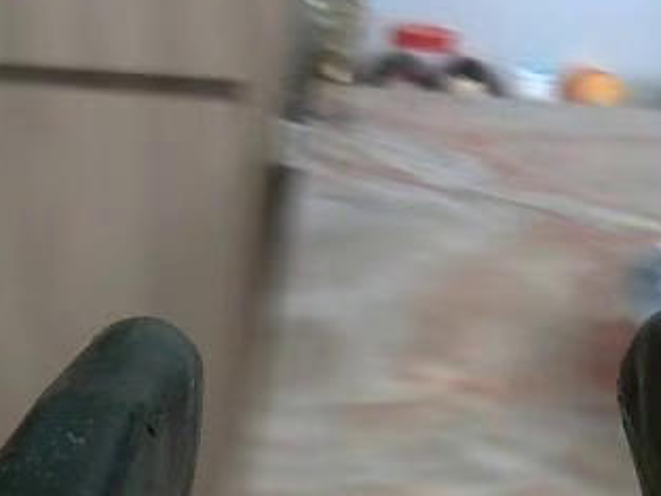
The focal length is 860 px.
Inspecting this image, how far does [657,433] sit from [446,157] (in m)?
0.583

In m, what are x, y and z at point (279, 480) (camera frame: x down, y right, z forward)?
(0.081, -0.017, 0.292)

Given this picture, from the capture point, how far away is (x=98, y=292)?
97.8 centimetres

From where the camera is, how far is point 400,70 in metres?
1.273

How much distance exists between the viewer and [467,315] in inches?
16.31

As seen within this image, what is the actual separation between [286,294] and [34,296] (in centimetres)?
64.1

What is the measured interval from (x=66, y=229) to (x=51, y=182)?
5.4cm

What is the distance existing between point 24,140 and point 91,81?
9.9 centimetres

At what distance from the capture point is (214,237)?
0.944 metres

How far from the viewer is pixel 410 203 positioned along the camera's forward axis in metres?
0.556

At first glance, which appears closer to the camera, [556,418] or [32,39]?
[556,418]

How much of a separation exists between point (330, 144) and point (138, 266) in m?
0.374

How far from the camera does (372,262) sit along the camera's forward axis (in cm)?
46.8

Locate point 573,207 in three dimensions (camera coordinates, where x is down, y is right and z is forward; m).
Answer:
(-0.026, 0.162, 0.567)

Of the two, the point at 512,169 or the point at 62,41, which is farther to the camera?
the point at 62,41

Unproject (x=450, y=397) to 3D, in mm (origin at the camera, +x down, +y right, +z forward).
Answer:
(62, 50, 345)

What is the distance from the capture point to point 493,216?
21.44 inches

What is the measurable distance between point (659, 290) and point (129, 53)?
655 mm

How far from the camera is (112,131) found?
0.902 m

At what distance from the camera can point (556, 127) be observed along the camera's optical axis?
789 mm

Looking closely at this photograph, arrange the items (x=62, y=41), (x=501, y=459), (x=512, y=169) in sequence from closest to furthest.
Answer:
(x=501, y=459), (x=512, y=169), (x=62, y=41)

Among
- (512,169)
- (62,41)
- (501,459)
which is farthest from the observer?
(62,41)
